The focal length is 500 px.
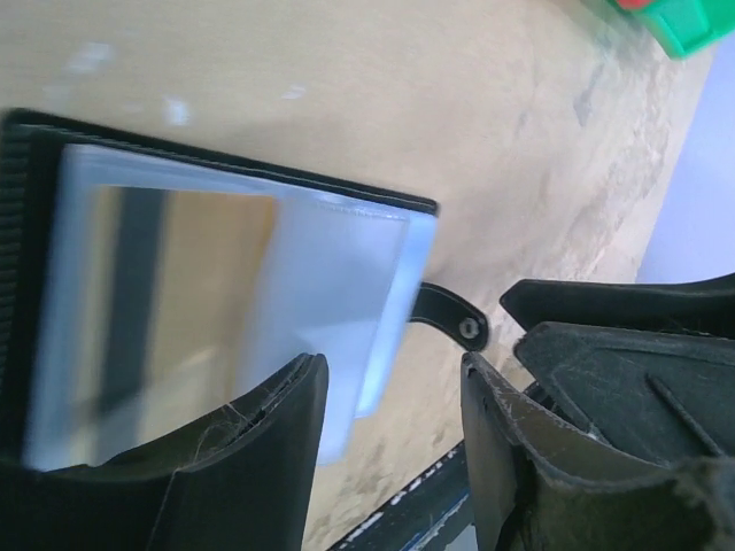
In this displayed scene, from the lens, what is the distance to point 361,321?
21.1cm

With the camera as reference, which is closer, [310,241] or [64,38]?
[64,38]

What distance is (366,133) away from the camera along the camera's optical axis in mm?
180

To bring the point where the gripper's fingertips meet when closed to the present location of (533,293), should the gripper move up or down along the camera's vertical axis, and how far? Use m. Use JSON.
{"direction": "up", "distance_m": 0.020}

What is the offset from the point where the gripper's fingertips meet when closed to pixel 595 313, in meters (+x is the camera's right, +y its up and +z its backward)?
(0.074, 0.013, -0.021)

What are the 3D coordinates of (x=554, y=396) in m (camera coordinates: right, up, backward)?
(0.052, -0.033, -0.131)

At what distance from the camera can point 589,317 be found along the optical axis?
0.170 meters

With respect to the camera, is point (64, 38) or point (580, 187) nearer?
point (64, 38)

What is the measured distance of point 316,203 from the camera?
17.1 centimetres

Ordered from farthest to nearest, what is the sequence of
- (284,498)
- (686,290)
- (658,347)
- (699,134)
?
(699,134) > (686,290) > (658,347) > (284,498)

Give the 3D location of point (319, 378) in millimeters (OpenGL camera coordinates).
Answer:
(-13, -28, -136)

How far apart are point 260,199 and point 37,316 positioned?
0.209ft

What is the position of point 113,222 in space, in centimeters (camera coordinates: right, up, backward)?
(-6.1, 1.3, -12.5)

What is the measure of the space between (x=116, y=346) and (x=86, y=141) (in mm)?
53

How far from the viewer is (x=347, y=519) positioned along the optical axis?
278 mm

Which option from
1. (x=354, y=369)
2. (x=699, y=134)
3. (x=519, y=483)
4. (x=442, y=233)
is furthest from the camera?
(x=699, y=134)

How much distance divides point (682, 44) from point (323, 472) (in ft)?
1.125

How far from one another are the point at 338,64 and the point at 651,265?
24.09 inches

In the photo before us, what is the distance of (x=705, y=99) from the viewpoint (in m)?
0.549

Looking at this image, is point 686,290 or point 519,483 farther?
point 686,290

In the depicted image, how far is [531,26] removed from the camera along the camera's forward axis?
0.233 m

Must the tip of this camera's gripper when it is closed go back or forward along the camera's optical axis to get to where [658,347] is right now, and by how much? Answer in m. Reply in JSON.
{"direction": "back", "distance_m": 0.025}

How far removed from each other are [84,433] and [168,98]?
9.1 cm

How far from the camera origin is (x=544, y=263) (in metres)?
0.362

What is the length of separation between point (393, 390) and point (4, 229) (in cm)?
19.1

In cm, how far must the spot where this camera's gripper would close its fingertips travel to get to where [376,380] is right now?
9.0

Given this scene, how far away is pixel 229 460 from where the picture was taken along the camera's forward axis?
0.072m
